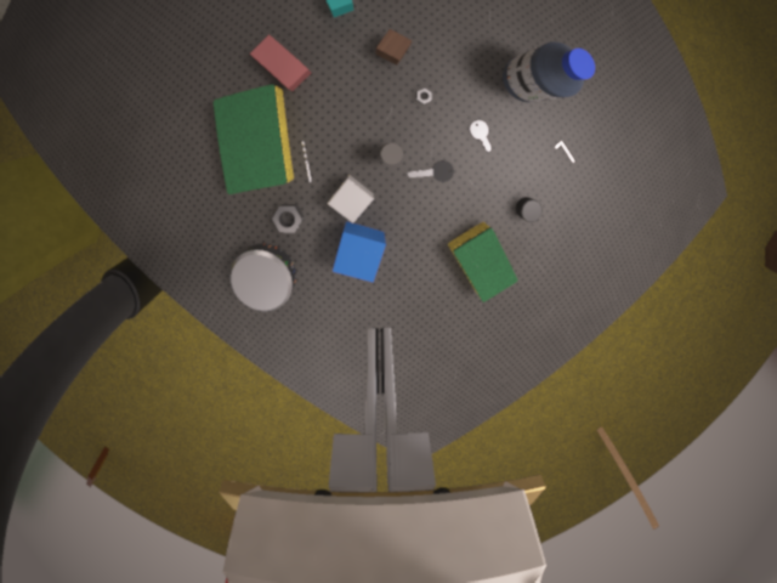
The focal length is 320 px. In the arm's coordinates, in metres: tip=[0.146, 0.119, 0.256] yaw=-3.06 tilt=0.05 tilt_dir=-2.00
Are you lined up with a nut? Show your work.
Nut: at (281, 220)
Going straight down, the gripper lands at: (373, 221)
Error right in the image: about -0.114 m
Error up in the image: about 0.008 m
Image right, in the arm's axes = (cos(yaw), sin(yaw)) = (cos(-3.06), sin(-3.06)) = (-0.997, -0.082)
Image up, in the arm's axes = (-sin(yaw), cos(yaw)) = (0.082, -0.997)
Move = error right * image right + error up * image up = -0.114 * (-0.997, -0.082) + 0.008 * (0.082, -0.997) = (0.114, 0.001) m
New position = tip + move = (0.146, 0.119) + (0.114, 0.001) = (0.260, 0.120) m
Distance to move = sqrt(0.114^2 + 0.001^2) = 0.114 m
Lined up (within 0.02 m)? 0.114 >= 0.02, so no
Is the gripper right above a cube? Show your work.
Cube: at (359, 252)
Going straight down, the gripper lands at: (373, 221)
Error right in the image: about -0.016 m
Error up in the image: about -0.023 m
Image right, in the arm's axes = (cos(yaw), sin(yaw)) = (cos(-3.06), sin(-3.06)) = (-0.997, -0.082)
Image up, in the arm's axes = (-sin(yaw), cos(yaw)) = (0.082, -0.997)
Move = error right * image right + error up * image up = -0.016 * (-0.997, -0.082) + (-0.023) * (0.082, -0.997) = (0.014, 0.024) m
New position = tip + move = (0.146, 0.119) + (0.014, 0.024) = (0.160, 0.143) m
Distance to move = sqrt(0.014^2 + 0.024^2) = 0.028 m
Lined up (within 0.02 m)? 0.028 >= 0.02, so no
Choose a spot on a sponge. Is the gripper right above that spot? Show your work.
Sponge: at (483, 261)
Going straight down, the gripper lands at: (373, 221)
Error right in the image: about 0.135 m
Error up in the image: about -0.042 m
Image right, in the arm's axes = (cos(yaw), sin(yaw)) = (cos(-3.06), sin(-3.06)) = (-0.997, -0.082)
Image up, in the arm's axes = (-sin(yaw), cos(yaw)) = (0.082, -0.997)
Move = error right * image right + error up * image up = 0.135 * (-0.997, -0.082) + (-0.042) * (0.082, -0.997) = (-0.138, 0.031) m
New position = tip + move = (0.146, 0.119) + (-0.138, 0.031) = (0.008, 0.150) m
Distance to move = sqrt((-0.138)^2 + 0.031^2) = 0.141 m
Lined up (within 0.02 m)? 0.141 >= 0.02, so no
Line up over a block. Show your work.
Block: at (351, 199)
Going straight down, the gripper lands at: (373, 221)
Error right in the image: about -0.024 m
Error up in the image: about 0.035 m
Image right, in the arm's axes = (cos(yaw), sin(yaw)) = (cos(-3.06), sin(-3.06)) = (-0.997, -0.082)
Image up, in the arm's axes = (-sin(yaw), cos(yaw)) = (0.082, -0.997)
Move = error right * image right + error up * image up = -0.024 * (-0.997, -0.082) + 0.035 * (0.082, -0.997) = (0.027, -0.033) m
New position = tip + move = (0.146, 0.119) + (0.027, -0.033) = (0.173, 0.086) m
Distance to move = sqrt(0.027^2 + (-0.033)^2) = 0.043 m
Lined up already (within 0.02 m)? 0.043 >= 0.02, so no
